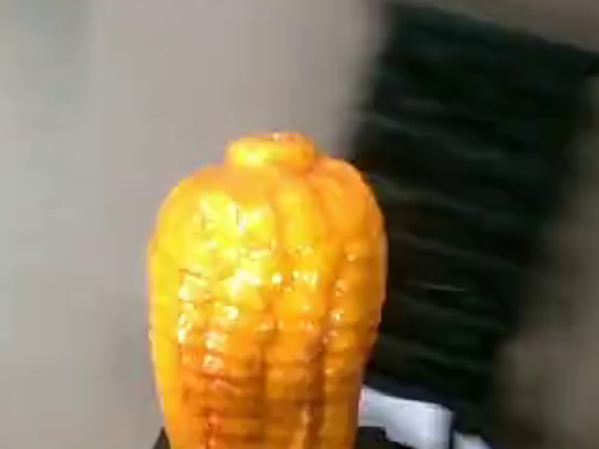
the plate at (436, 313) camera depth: not visible
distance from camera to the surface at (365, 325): 126 millimeters
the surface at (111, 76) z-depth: 442 millimeters
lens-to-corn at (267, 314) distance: 118 millimeters
